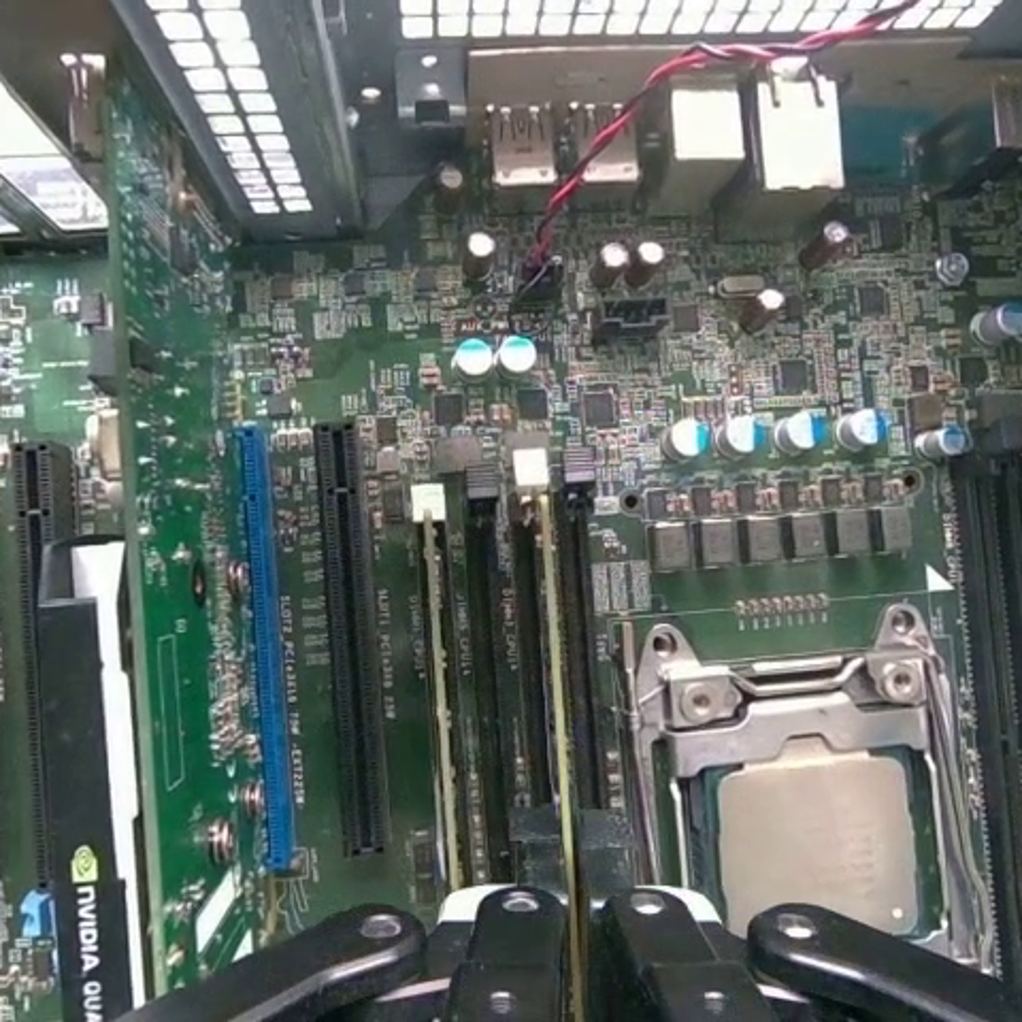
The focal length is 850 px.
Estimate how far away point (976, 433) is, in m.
0.191
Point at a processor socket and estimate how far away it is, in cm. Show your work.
Pixel: (827, 818)
Edge pixels: (718, 836), (914, 833)
Size in the image = √((914 − 718)² + (836 − 833)²) = 196 px
Physical size ≈ 4.4 cm
Distance from the camera = focal length × physical size ÷ size in the image = 850 × 4.4 ÷ 196 = 19.1 cm
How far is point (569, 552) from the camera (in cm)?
18.4
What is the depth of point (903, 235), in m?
0.199
